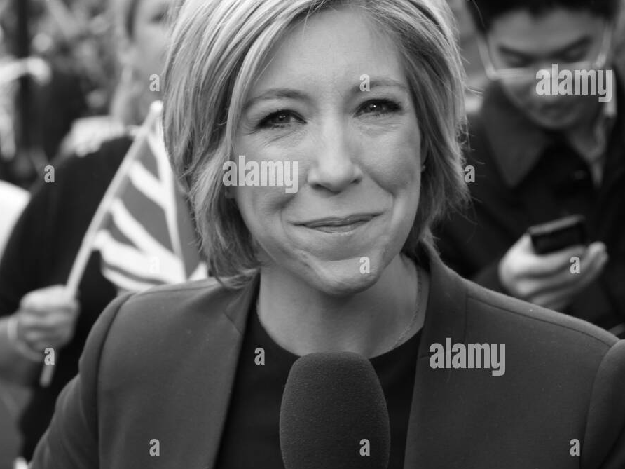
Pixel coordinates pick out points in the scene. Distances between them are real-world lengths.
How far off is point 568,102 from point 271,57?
43.9 inches

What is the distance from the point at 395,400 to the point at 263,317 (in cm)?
23

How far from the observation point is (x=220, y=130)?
1.60 metres

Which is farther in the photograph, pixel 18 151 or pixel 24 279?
pixel 18 151

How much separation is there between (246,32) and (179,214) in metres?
1.05

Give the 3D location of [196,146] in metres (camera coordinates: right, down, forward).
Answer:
(-0.15, -0.12, 1.64)

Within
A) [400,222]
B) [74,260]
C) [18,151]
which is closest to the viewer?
[400,222]

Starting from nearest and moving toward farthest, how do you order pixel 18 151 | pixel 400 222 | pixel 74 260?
1. pixel 400 222
2. pixel 74 260
3. pixel 18 151

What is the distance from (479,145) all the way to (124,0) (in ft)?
3.32

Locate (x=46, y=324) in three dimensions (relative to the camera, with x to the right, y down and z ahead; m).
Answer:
(-0.55, 0.19, 2.55)

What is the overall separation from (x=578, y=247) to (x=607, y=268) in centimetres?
31

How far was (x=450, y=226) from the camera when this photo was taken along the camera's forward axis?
7.88ft

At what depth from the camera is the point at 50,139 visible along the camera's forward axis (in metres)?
8.71

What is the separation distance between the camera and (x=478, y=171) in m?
2.43

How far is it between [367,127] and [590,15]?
3.90 ft

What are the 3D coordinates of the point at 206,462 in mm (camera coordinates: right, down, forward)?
(-136, 292, 1585)

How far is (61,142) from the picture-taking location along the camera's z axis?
8671mm

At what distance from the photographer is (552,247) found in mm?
2112

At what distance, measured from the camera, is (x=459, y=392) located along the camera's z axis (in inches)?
60.6

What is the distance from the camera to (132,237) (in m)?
2.51

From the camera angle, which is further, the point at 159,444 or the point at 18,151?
the point at 18,151

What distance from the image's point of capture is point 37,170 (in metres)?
7.51

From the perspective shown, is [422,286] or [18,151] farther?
[18,151]
